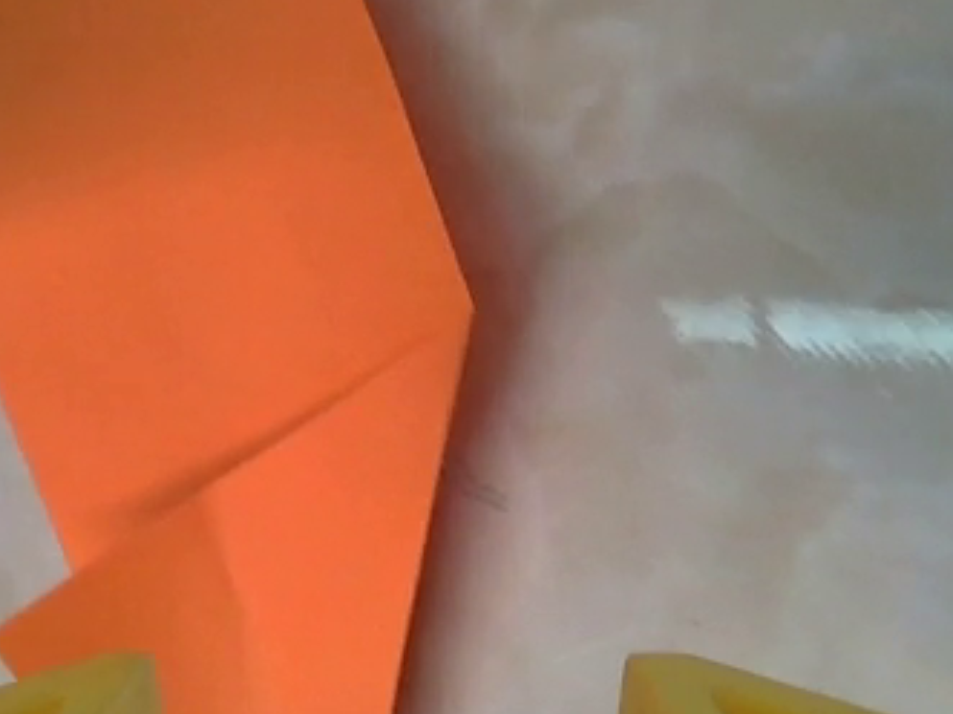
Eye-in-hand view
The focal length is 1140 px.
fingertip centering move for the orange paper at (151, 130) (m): left 0.039 and up 0.014
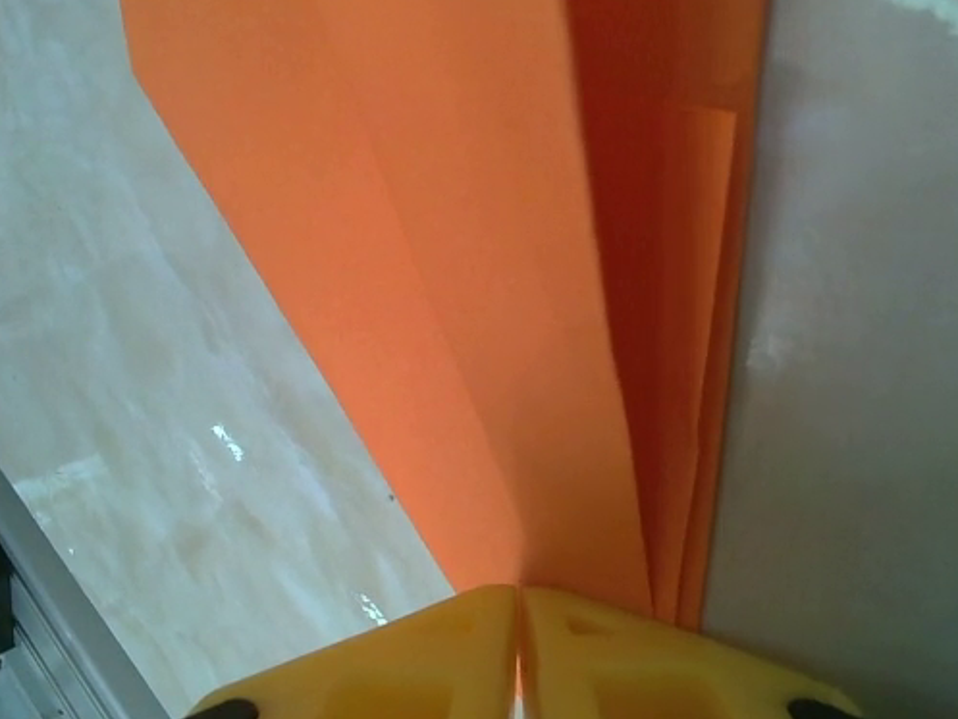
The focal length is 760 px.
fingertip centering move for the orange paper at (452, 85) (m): left 0.008 and up 0.062
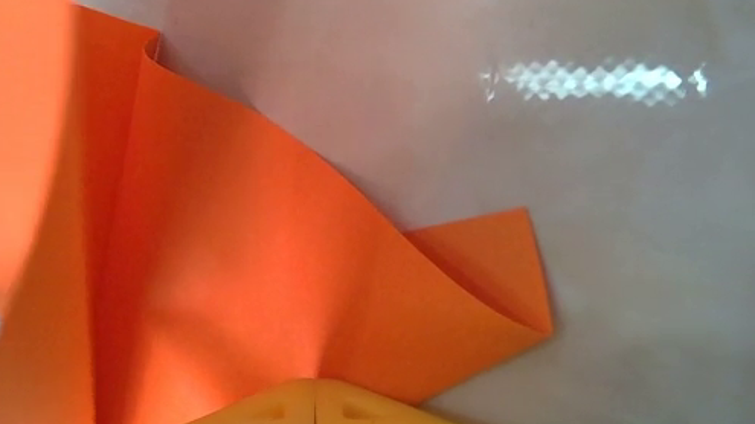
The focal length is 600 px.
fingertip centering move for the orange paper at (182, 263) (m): left 0.023 and up 0.017
